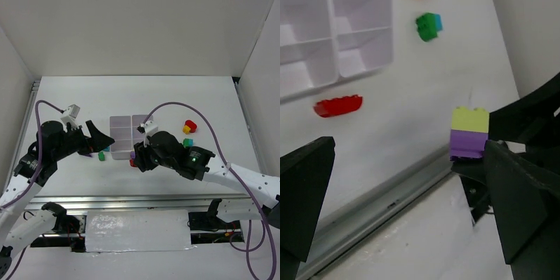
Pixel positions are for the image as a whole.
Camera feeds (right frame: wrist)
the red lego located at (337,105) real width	2.5 centimeters
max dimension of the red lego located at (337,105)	6.6 centimeters
